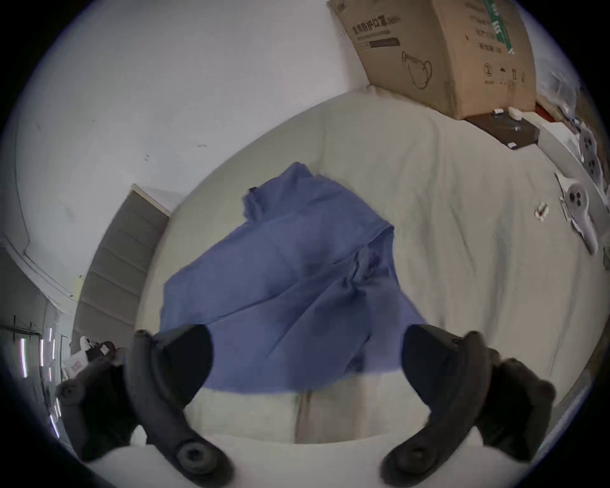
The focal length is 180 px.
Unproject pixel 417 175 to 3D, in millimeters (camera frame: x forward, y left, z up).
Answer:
(258, -194, 118)

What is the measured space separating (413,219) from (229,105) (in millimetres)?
946

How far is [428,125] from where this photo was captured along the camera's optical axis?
304mm

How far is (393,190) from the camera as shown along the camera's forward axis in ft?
0.884

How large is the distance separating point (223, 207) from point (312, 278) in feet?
1.458

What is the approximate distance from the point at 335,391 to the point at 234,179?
71.4 centimetres

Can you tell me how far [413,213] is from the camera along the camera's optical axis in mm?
232

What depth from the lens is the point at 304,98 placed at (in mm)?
699

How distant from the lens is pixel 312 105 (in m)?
0.730

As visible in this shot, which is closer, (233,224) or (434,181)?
(434,181)

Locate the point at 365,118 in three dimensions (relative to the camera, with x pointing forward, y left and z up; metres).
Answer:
(0.433, -0.180, 0.371)

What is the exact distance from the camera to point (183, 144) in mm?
770

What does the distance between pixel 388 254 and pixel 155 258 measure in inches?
43.40

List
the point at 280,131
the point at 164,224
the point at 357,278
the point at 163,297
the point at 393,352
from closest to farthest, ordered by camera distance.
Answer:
the point at 393,352 → the point at 357,278 → the point at 163,297 → the point at 280,131 → the point at 164,224

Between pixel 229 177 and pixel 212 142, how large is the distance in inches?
13.91

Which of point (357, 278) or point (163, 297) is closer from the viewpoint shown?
point (357, 278)

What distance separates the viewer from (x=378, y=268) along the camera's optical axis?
0.723ft

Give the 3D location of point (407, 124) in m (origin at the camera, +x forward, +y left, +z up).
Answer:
(0.339, -0.256, 0.300)

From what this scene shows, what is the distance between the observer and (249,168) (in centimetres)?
62.4

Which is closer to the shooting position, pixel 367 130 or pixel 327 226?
pixel 327 226

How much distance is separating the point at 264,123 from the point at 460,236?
0.953 m

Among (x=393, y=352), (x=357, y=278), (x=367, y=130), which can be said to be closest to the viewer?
(x=393, y=352)

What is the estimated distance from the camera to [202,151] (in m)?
0.836
